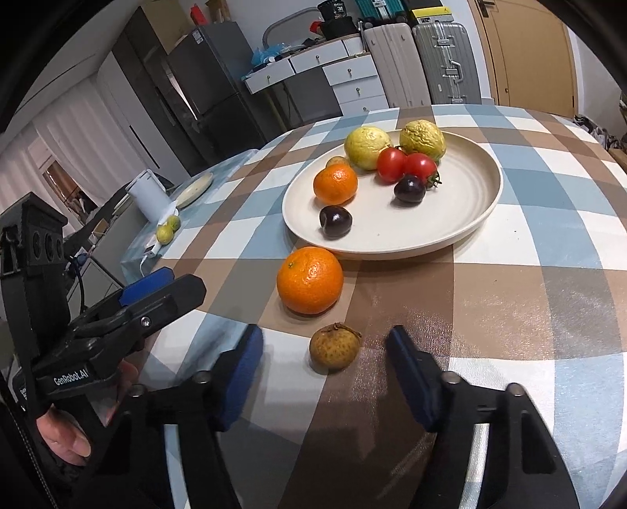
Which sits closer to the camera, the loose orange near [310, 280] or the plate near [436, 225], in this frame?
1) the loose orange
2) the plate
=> 1)
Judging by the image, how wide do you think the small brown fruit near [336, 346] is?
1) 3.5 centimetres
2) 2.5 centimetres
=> 2)
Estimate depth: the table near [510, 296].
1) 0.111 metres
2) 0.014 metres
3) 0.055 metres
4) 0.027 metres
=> 1)
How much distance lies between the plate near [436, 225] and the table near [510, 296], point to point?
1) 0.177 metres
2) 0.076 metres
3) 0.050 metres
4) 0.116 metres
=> 2)
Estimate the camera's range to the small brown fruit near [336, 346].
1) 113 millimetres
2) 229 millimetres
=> 1)
